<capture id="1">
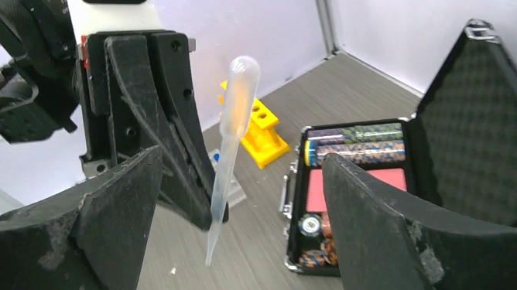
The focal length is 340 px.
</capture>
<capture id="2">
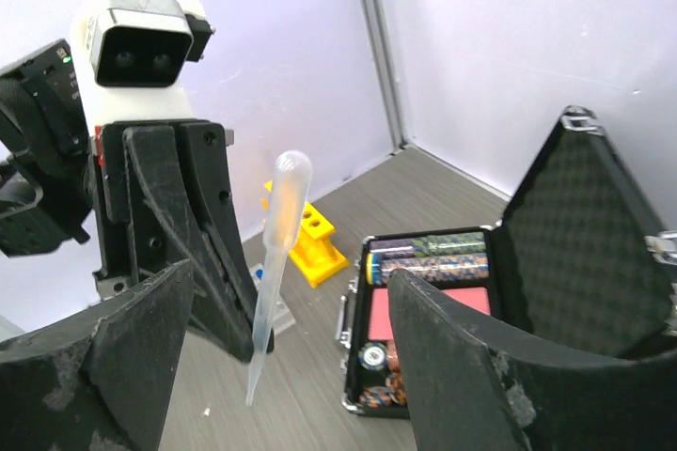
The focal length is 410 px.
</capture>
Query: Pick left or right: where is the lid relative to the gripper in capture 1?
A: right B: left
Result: A
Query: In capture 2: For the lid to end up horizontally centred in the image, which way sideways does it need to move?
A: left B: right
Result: A
